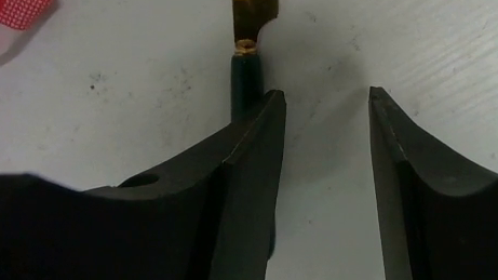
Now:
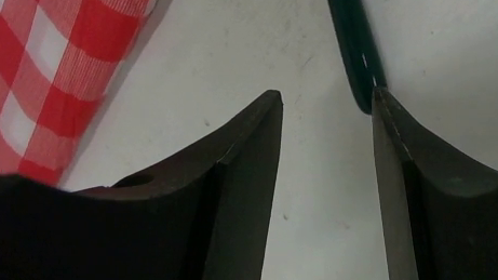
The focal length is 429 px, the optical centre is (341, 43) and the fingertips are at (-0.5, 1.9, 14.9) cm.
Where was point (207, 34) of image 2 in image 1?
[46, 122]
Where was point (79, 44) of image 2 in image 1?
out of view
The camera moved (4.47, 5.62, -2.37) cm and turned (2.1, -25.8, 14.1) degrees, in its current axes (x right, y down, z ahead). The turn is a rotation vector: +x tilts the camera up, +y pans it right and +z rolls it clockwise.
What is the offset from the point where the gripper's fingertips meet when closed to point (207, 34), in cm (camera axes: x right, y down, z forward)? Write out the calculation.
In image 1: (46, 122)
Lens distortion: small
Corrected for the turn = (46, 122) rotated by (-2.1, 25.8, -14.1) degrees = (296, 162)
Parallax in y = 162 − 34 = 128 px
Pixels from centre = 162 − 43 = 119 px
Depth = (focal length × move down − pixels from centre × move ahead) / parallax = (429 × 5.62 − 119 × (-2.37)) / 128 = (2410.98 − (-282.03)) / 128 = 2693.01 / 128 = 21.0 cm
Right of the camera = (x − centre x) × depth / focal length = (207 − 341) × 21.0 / 429 = -6.6 cm
Down from the camera = (y − centre y) × depth / focal length = (34 − 43) × 21.0 / 429 = -0.4 cm
From the fingertips = (right, down, depth) − fingertips = (-6.6, -0.4, 21.0) − (-0.5, 1.9, 14.9) = (-6.1, -2.3, 6.1) cm
Between the fingers? no
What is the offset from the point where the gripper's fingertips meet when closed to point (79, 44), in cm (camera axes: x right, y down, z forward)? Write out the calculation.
In image 1: out of view, so can't triangulate
Depth ≈ 20.9 cm
Right of the camera = (x − centre x) × depth / focal length = (79 − 341) × 20.9 / 429 = -12.8 cm
Down from the camera = (y − centre y) × depth / focal length = (44 − 43) × 20.9 / 429 = 0.0 cm
From the fingertips = (right, down, depth) − fingertips = (-12.8, 0.0, 20.9) − (-0.5, 1.9, 14.9) = (-12.3, -1.9, 6.0) cm
Between the fingers? no
